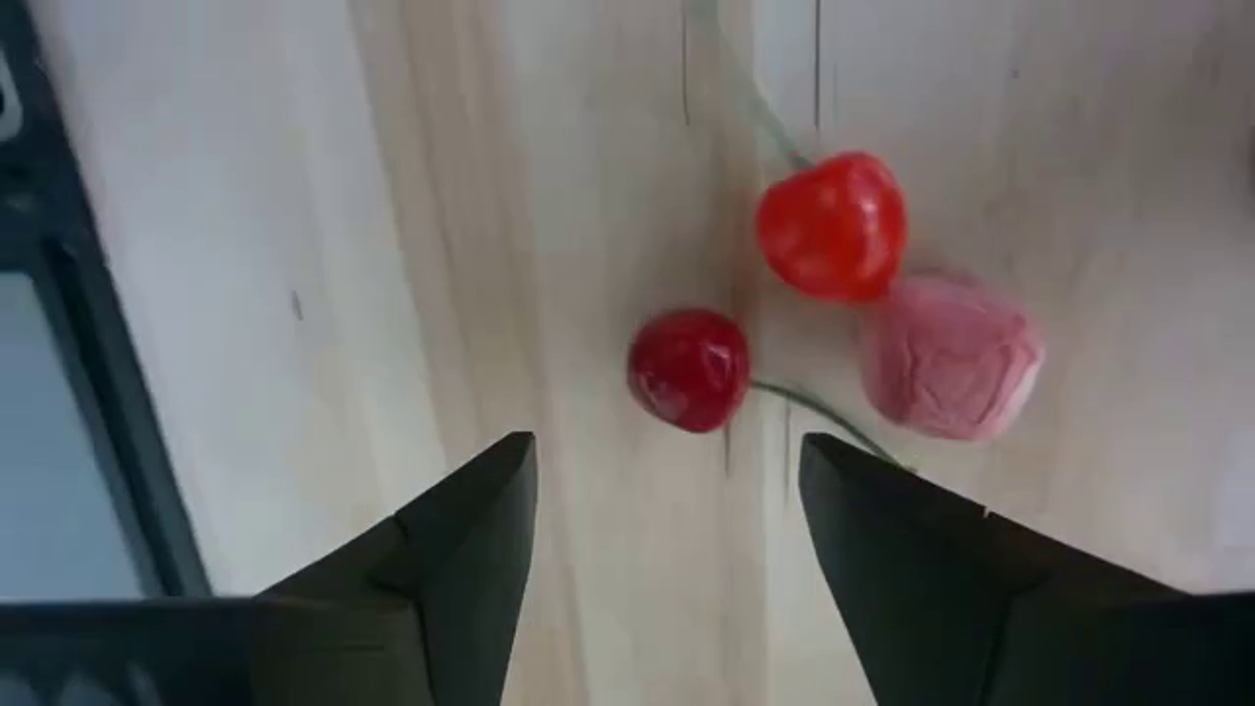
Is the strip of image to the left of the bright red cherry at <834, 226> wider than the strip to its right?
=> yes
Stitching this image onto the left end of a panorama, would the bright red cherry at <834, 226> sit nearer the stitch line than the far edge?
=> yes
